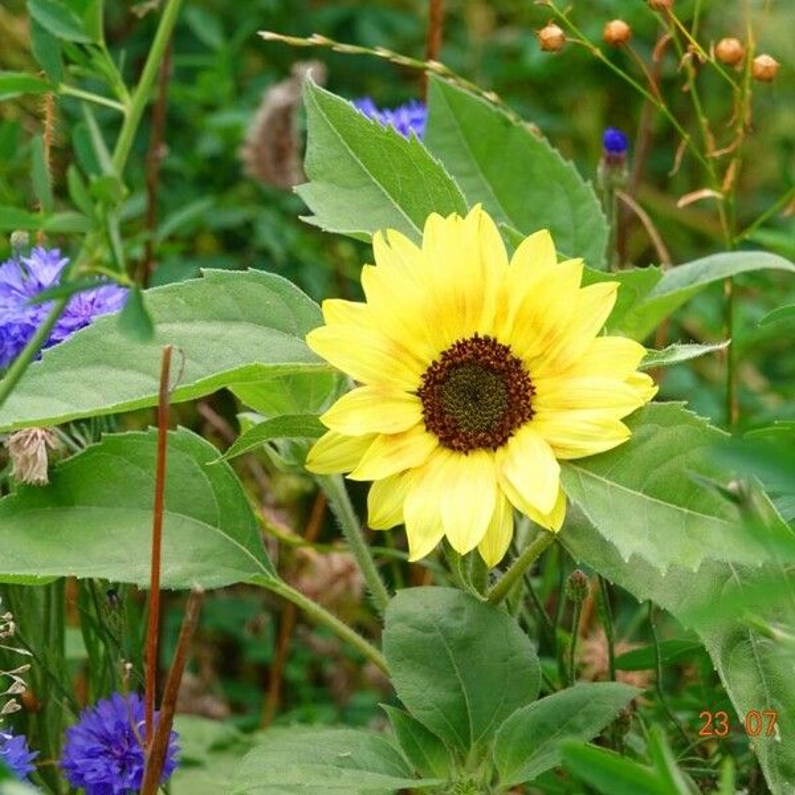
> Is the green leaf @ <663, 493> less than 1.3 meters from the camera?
Yep.
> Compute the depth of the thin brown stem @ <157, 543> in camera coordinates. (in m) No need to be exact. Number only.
0.73
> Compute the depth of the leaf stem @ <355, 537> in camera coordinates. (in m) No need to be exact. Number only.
0.83
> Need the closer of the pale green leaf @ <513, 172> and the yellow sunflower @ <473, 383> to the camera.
yellow sunflower
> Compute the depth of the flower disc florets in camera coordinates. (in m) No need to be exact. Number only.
0.78
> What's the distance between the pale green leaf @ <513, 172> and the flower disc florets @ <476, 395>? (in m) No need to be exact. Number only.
0.16
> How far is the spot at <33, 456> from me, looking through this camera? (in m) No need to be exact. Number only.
0.79
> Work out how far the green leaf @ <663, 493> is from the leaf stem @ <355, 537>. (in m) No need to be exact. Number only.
0.13
